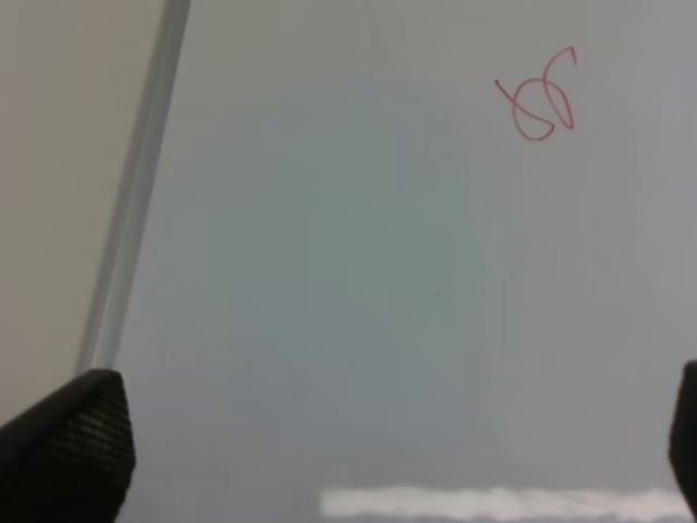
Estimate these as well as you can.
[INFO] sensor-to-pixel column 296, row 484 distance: 13.1 inches
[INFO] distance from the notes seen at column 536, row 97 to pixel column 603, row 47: 2.6 inches
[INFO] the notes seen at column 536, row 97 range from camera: 18.1 inches
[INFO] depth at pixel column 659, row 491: 13.2 inches
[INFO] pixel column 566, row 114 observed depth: 17.8 inches
